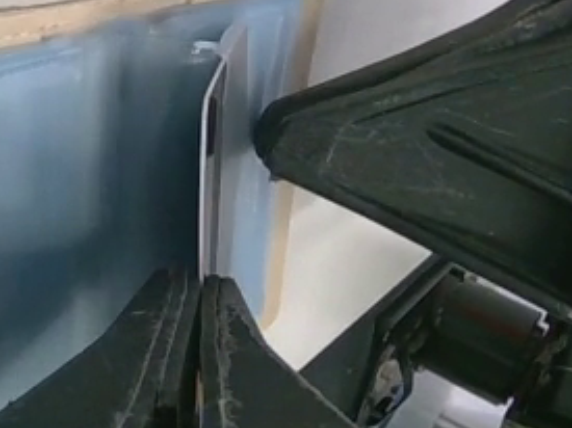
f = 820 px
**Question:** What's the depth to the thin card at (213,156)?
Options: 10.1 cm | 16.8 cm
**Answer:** 16.8 cm

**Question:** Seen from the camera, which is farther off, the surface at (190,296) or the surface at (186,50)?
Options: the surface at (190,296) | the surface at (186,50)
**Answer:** the surface at (186,50)

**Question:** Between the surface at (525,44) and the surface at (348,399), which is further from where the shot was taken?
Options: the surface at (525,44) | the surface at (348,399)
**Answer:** the surface at (348,399)

